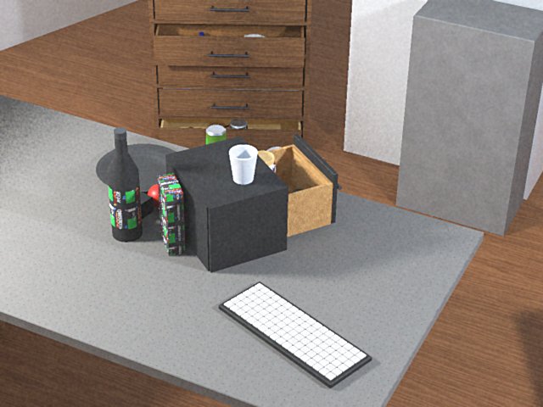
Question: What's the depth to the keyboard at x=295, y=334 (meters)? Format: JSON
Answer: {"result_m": 2.52}

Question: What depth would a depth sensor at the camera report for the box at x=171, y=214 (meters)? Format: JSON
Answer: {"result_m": 2.71}

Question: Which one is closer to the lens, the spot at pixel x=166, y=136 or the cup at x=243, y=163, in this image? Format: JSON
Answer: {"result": "cup at x=243, y=163"}

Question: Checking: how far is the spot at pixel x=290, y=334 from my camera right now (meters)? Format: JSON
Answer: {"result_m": 2.52}

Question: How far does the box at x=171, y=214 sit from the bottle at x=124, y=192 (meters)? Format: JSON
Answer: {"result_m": 0.13}

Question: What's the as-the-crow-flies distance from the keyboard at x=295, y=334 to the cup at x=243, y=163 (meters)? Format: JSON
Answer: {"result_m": 0.43}

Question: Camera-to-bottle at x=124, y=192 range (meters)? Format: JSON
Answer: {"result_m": 2.73}

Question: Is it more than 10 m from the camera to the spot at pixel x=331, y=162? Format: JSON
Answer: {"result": false}

